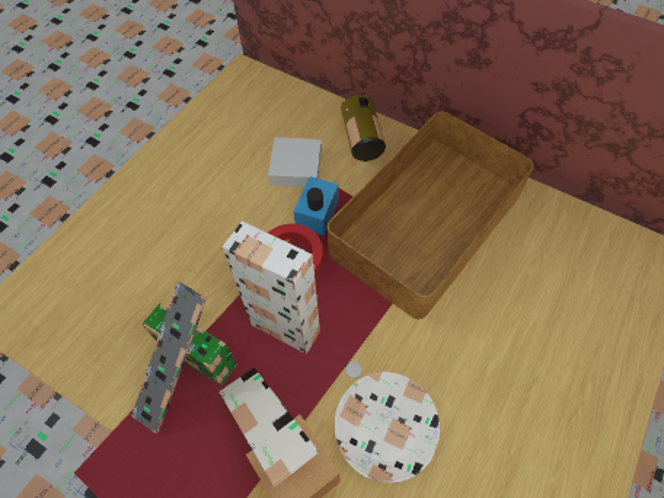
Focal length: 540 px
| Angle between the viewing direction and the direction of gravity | 29° |
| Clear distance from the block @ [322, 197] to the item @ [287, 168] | 14 mm |
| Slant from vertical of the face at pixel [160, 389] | 46° |
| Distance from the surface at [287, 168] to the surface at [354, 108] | 176 mm |
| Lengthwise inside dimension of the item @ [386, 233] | 332 mm |
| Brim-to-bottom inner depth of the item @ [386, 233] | 82 mm |
